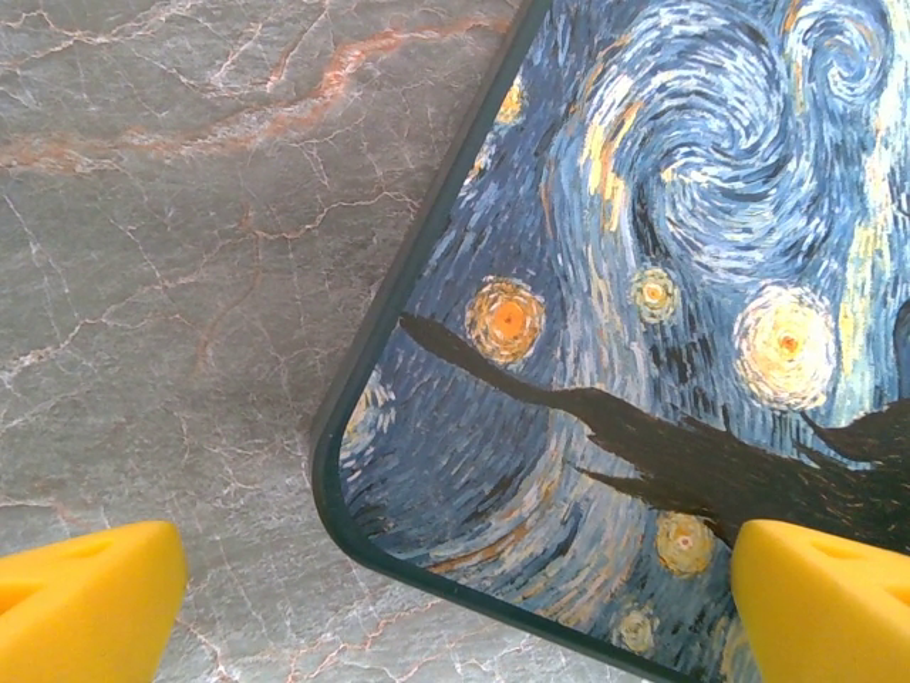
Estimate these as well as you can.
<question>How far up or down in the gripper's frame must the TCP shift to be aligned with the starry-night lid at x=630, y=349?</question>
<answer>32 mm up</answer>
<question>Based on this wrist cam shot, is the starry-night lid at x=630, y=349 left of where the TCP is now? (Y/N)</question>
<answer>N</answer>
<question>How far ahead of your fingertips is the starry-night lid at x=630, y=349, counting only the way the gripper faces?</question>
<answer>around 12 mm</answer>
